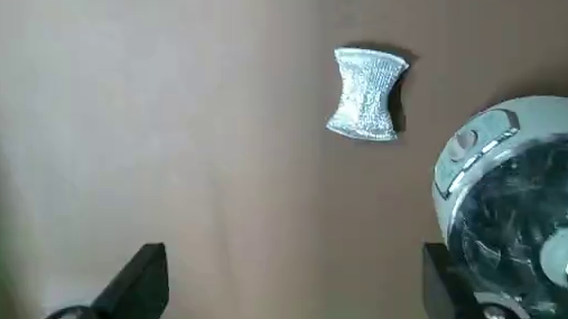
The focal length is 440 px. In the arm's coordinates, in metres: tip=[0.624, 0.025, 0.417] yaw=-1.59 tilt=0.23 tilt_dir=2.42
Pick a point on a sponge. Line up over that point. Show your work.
Sponge: pixel (366, 94)
Going straight down, the gripper lands at: (365, 45)
Offset right in the picture ≈ 0.003 m
Offset up in the picture ≈ -0.060 m
Picture right, in the arm's axes = (cos(yaw), sin(yaw)) = (cos(-1.59), sin(-1.59)) = (-0.019, -1.000)
Picture up, in the arm's axes = (-sin(yaw), cos(yaw)) = (1.000, -0.019)
Move = offset right × picture right + offset up × picture up = 0.003 × (-0.019, -1.000) + (-0.060) × (1.000, -0.019) = (-0.060, -0.002) m
Target = tip + move = (0.624, 0.025) + (-0.060, -0.002) = (0.564, 0.023) m
Length of the move = √((-0.060)² + (-0.002)²) = 0.060 m
Lined up already (within 0.02 m)? 0.060 ≥ 0.02, so no
